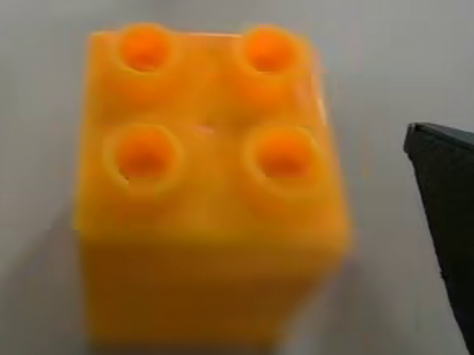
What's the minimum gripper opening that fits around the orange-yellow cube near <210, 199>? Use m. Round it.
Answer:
0.03 metres
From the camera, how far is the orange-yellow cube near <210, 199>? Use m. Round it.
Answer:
0.08 metres
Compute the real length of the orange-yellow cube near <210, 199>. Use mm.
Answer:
49 millimetres
